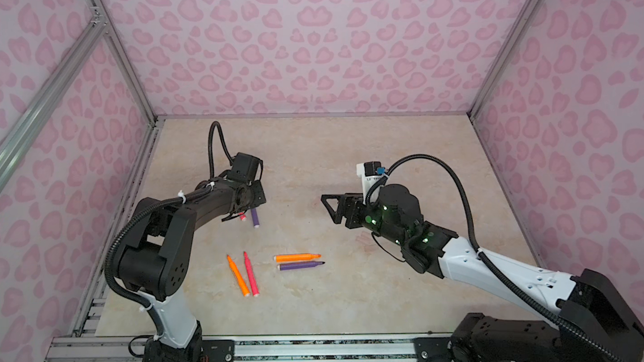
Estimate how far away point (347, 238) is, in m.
0.934
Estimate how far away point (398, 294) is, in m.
0.841
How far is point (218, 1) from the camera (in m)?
0.944
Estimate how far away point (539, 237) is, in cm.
95.9
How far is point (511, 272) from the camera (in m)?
0.494
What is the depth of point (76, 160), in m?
0.875
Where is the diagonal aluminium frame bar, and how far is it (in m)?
(54, 85), 0.752 m
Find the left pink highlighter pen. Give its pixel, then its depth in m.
(249, 268), 0.874 m
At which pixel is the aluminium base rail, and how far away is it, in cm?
(375, 359), 75.7 cm
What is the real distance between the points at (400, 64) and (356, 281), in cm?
68.7
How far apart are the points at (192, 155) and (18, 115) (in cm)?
50.2
